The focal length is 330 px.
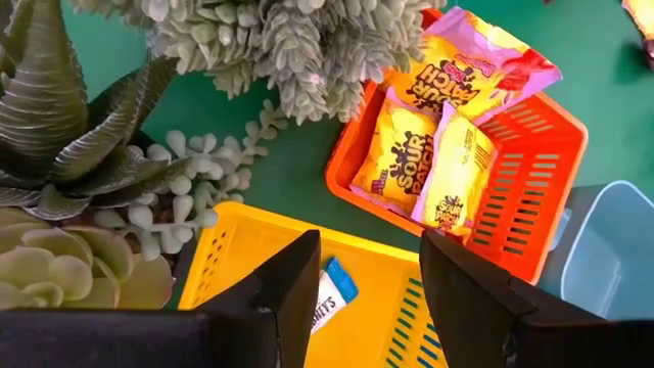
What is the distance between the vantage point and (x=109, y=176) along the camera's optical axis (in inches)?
4.09

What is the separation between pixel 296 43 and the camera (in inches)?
3.77

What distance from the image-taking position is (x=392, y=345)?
0.738 ft

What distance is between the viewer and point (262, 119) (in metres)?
0.192

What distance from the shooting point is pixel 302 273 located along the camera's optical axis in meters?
0.077

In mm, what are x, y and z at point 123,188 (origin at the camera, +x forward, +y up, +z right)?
(111, 0, -70)

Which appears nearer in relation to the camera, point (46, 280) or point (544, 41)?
point (46, 280)

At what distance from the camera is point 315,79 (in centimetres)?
11.6

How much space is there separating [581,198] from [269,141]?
216mm

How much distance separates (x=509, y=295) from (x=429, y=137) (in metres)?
0.161

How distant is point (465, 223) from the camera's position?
0.730 feet

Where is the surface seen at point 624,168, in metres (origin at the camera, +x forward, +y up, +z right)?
(0.317, 0.019, 0.286)

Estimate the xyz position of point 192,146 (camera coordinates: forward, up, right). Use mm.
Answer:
(154, 19, -64)

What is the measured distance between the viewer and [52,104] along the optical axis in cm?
8.1

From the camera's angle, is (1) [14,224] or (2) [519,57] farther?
(2) [519,57]

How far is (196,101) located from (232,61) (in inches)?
3.15

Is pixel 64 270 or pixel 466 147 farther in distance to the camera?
pixel 466 147

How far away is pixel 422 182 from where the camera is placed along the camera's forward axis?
0.213 m

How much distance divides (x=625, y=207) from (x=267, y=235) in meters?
0.262

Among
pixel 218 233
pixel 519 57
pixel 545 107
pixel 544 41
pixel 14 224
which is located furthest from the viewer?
pixel 544 41

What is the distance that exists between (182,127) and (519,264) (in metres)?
0.224

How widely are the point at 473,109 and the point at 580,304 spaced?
0.214 m

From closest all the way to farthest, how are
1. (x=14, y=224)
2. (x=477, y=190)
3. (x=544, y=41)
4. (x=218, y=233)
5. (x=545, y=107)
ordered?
(x=14, y=224) → (x=218, y=233) → (x=545, y=107) → (x=477, y=190) → (x=544, y=41)
